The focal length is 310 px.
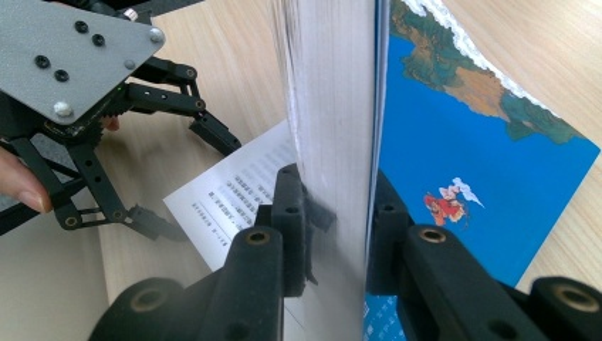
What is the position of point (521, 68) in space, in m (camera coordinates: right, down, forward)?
(0.204, -0.093, 0.282)

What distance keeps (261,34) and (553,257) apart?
0.311 metres

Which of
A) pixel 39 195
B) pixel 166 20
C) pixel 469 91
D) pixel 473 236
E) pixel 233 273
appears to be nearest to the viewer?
pixel 233 273

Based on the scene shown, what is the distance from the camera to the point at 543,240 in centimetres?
21.1

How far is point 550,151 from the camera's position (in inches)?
9.33

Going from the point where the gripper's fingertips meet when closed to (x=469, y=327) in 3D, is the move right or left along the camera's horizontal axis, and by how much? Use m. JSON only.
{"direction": "right", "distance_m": 0.017}

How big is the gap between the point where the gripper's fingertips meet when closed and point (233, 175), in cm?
12.7

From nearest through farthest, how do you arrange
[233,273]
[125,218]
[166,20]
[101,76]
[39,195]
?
[233,273], [101,76], [39,195], [125,218], [166,20]

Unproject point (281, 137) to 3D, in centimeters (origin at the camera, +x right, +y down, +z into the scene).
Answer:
(-1.4, -2.5, 23.3)

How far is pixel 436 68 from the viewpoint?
28.1 cm

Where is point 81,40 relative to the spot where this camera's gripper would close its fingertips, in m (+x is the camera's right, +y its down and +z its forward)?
(-0.100, -0.061, 0.016)

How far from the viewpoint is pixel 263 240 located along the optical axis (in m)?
0.069

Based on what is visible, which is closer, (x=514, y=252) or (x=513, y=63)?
(x=514, y=252)

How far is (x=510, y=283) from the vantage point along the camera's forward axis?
20.0cm

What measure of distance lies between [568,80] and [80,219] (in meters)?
0.394

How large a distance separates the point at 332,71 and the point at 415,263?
0.048 m

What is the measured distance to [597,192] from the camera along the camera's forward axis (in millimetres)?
227

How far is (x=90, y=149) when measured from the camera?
0.179m

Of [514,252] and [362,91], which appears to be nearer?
[362,91]

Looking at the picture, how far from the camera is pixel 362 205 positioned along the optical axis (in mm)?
80

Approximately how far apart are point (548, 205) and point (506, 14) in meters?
0.210

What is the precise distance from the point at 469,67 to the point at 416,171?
0.121 m

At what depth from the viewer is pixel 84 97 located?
129 mm

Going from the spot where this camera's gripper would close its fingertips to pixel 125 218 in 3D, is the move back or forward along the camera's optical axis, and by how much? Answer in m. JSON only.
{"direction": "forward", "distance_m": 0.077}

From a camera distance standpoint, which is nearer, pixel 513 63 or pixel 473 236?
pixel 473 236

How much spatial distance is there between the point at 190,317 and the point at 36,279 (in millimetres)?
344

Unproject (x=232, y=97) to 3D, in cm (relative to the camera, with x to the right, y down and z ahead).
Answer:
(-6.3, -6.7, 28.4)
